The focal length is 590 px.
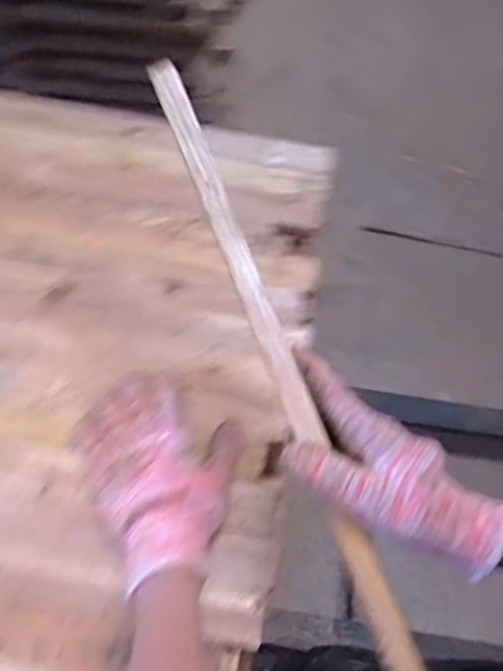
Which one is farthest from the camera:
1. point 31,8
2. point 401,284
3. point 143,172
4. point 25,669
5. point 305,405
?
point 401,284

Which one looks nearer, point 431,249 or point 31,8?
point 31,8

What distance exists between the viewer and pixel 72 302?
598 mm

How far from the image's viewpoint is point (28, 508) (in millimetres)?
510

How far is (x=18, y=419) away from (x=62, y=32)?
116.2 centimetres

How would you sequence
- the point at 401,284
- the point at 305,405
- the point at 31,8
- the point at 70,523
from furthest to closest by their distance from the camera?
the point at 401,284
the point at 31,8
the point at 70,523
the point at 305,405

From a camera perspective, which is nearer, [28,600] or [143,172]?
[28,600]

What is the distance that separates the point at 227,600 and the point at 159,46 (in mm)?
1218

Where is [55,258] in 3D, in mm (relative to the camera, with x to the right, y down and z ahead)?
(-205, -81, 617)

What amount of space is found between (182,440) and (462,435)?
94.7 cm

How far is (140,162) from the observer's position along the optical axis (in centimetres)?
68.6

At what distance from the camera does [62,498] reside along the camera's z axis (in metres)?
0.514

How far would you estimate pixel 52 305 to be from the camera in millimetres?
593

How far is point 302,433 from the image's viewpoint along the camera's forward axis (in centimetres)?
40.0

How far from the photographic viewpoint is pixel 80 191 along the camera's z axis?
67.5cm

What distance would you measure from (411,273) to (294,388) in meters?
1.320

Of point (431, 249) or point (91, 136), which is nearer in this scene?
point (91, 136)

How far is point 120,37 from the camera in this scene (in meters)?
1.346

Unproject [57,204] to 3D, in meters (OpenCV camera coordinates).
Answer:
(-0.219, -0.148, 0.664)

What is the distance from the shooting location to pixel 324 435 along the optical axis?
15.70 inches

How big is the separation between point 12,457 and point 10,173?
1.120ft

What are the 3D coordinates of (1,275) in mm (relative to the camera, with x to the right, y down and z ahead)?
(-256, -62, 602)

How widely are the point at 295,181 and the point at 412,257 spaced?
40.62 inches
